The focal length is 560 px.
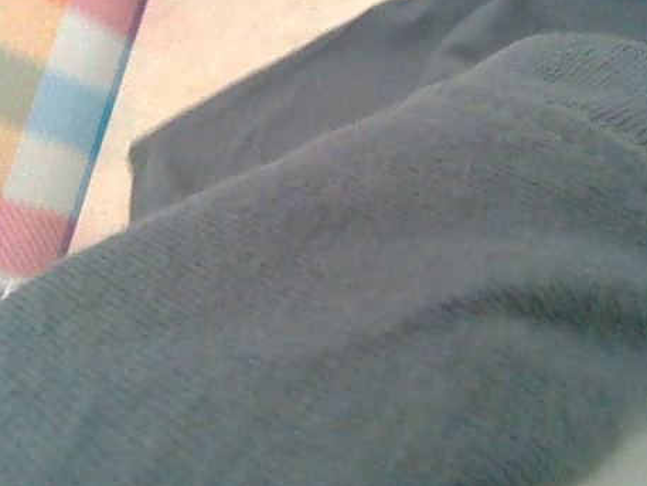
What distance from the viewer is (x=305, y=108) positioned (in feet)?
1.419

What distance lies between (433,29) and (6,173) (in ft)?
1.797

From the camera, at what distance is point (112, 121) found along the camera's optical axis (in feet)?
2.214

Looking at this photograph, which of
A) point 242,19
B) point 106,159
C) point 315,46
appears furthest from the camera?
point 106,159

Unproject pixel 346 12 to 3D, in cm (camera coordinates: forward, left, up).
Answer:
(43.0, -1.8, 18.3)

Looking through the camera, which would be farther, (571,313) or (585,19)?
(585,19)

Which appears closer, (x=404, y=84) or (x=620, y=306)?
(x=620, y=306)

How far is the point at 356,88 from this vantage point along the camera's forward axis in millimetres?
399

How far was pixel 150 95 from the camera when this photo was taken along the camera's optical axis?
0.624 meters

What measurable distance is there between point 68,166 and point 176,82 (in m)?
0.224

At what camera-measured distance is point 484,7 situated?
1.114ft

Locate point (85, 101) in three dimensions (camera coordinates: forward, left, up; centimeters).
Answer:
(72.5, 31.6, 18.8)

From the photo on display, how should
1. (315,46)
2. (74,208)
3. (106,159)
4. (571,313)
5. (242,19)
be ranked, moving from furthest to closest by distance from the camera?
(74,208), (106,159), (242,19), (315,46), (571,313)

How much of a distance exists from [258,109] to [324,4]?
0.103m

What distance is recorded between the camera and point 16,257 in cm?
67.5

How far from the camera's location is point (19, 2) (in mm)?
659

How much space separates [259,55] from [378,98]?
165mm

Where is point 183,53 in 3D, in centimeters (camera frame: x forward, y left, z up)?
(59.7, 15.3, 20.8)

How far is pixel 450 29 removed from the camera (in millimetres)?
353

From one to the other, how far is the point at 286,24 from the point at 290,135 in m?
0.117

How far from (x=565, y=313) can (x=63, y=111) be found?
29.35 inches

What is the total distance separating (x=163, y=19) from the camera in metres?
0.660

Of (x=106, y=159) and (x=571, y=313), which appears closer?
(x=571, y=313)
